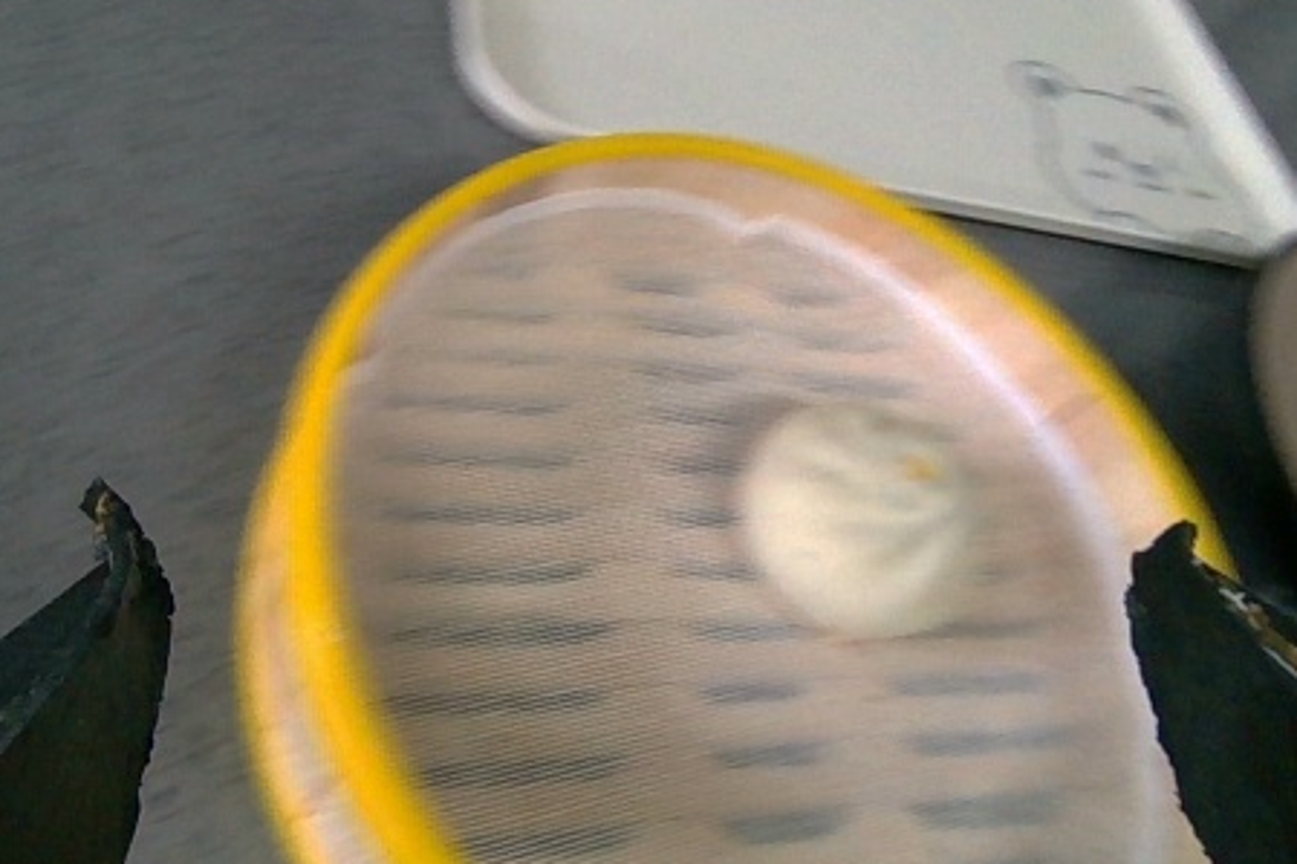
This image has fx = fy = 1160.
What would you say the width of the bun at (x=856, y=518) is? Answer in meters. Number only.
0.053
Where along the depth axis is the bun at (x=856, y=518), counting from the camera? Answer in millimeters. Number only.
257
